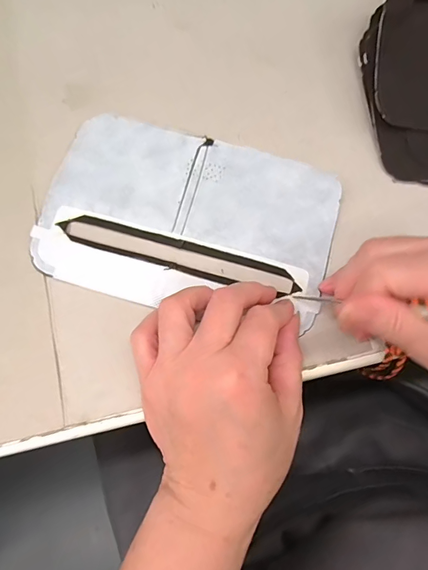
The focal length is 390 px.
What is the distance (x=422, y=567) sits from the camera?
0.199 meters

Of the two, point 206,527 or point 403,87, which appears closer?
point 206,527

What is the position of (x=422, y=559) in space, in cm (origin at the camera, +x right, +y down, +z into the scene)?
(10.8, 14.2, 20.2)

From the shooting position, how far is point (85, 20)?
314 millimetres

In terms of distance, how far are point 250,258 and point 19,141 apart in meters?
0.191

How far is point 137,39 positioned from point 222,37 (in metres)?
0.068

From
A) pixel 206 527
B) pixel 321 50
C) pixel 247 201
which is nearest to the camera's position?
pixel 206 527

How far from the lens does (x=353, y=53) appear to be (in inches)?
12.31

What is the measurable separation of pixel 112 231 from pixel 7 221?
73mm

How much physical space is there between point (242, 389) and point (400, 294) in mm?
95

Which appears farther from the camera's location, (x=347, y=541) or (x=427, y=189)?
(x=427, y=189)

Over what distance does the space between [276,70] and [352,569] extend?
0.341m

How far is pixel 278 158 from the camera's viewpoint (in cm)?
28.9

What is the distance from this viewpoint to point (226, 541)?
200mm

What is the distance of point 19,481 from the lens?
108.2cm

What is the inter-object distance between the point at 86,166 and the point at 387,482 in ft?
1.185

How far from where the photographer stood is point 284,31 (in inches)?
12.73

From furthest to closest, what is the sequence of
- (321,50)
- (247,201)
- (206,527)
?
1. (321,50)
2. (247,201)
3. (206,527)

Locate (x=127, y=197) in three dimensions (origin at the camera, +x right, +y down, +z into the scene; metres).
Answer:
(-0.061, -0.062, 0.278)

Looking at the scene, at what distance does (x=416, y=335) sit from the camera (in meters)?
0.205

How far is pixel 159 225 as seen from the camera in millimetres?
271

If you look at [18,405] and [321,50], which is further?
[321,50]

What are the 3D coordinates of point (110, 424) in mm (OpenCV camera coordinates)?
(-63, 85, 238)
